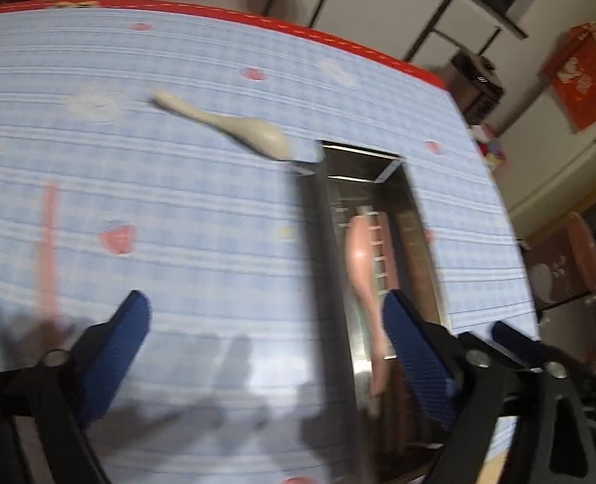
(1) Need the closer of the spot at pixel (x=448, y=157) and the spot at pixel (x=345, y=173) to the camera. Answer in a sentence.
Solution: The spot at pixel (x=345, y=173) is the nearer one.
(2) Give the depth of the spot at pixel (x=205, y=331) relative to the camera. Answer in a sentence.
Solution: It's roughly 205 millimeters from the lens.
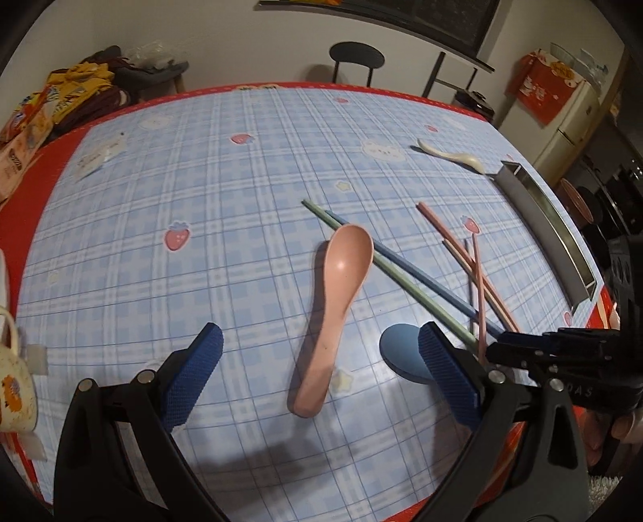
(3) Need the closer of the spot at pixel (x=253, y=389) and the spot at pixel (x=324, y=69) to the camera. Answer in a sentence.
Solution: The spot at pixel (x=253, y=389) is the nearer one.
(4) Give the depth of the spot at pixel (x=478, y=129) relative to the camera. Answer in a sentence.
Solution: It's roughly 492 millimeters from the lens.
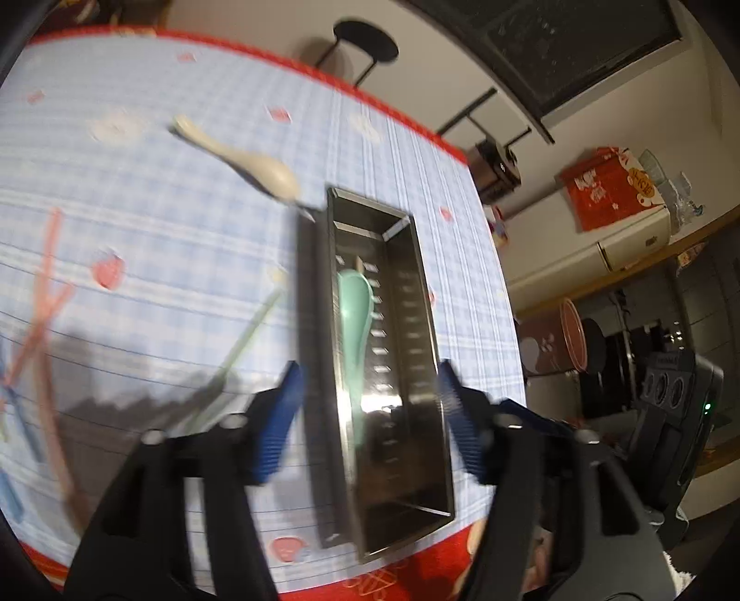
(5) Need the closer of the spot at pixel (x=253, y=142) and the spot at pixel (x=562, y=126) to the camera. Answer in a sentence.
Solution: The spot at pixel (x=253, y=142) is the nearer one.
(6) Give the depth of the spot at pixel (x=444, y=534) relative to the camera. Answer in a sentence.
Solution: It's roughly 208 millimeters from the lens.
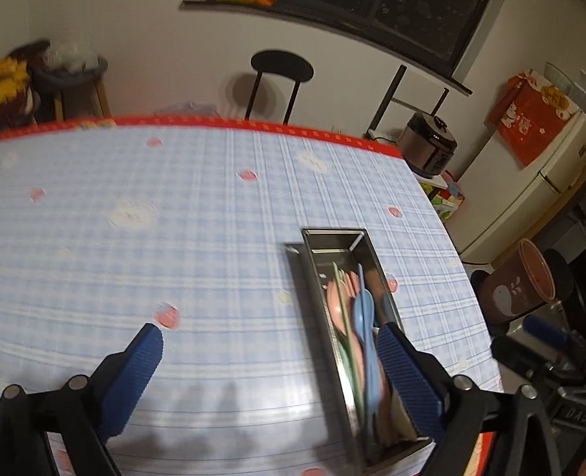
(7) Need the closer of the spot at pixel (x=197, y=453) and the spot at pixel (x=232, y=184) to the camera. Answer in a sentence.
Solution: The spot at pixel (x=197, y=453) is the nearer one.
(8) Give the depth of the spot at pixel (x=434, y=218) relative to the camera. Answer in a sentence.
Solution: It's roughly 503 millimeters from the lens.
